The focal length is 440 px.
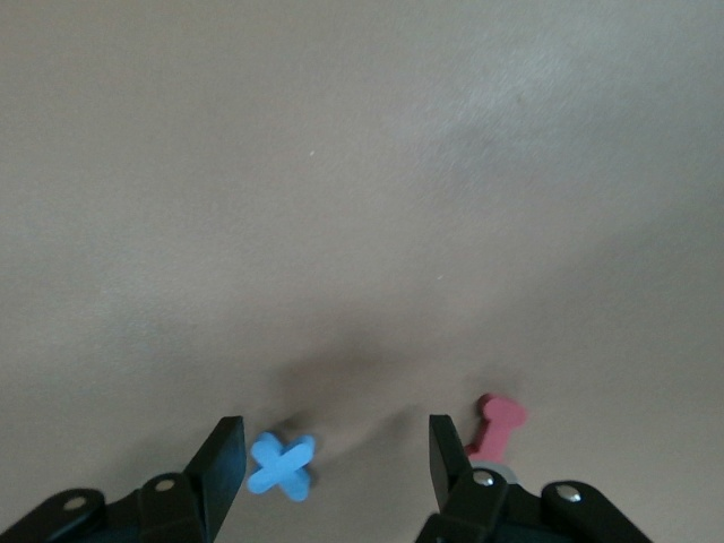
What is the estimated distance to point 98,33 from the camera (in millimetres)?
169

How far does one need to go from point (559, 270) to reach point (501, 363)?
0.04m

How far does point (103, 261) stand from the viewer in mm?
176

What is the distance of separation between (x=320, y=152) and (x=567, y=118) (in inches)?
3.85

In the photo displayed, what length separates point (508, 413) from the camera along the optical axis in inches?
6.81

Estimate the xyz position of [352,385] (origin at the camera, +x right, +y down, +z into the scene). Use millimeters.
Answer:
(-5, 46, 179)

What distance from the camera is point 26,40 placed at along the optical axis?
0.17 metres

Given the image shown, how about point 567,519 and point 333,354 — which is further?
point 333,354

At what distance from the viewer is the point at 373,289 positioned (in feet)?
0.58

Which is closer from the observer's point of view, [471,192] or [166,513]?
[166,513]

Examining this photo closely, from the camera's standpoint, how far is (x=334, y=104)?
171 millimetres

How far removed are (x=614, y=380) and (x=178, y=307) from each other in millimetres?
181

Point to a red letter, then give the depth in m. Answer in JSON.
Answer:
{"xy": [496, 422], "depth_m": 0.173}

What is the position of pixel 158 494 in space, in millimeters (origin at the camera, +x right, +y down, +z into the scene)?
(-50, 54, 106)

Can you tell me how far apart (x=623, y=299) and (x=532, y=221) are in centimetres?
5.0

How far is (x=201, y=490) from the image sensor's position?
4.58 inches

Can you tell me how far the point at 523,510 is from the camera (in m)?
0.10

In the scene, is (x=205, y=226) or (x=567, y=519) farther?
(x=205, y=226)
